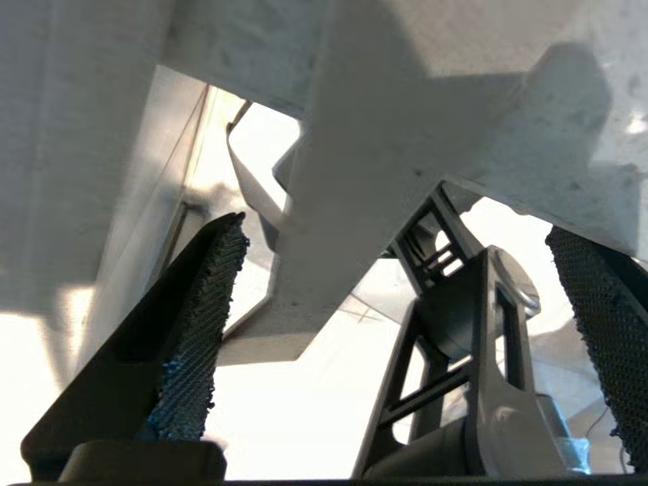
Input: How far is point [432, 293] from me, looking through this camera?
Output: Approx. 59.3 cm.
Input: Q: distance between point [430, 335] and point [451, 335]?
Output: Approx. 2.8 cm.
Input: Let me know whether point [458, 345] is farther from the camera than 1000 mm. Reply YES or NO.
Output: NO.
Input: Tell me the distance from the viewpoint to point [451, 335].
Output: Approx. 56.3 cm.
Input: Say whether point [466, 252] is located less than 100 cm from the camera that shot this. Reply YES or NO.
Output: YES.
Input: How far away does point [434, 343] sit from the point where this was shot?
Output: Approx. 57.5 cm.
